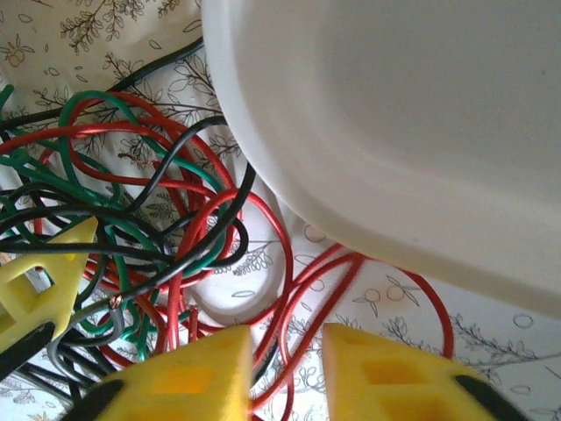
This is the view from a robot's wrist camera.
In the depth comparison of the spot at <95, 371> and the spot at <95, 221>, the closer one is the spot at <95, 221>.
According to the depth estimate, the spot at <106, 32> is 13.7 cm from the camera.
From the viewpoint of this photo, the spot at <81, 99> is 13.4 cm away.
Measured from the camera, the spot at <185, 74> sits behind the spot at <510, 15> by 2.7 cm.
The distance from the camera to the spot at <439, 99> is 11.7 cm.
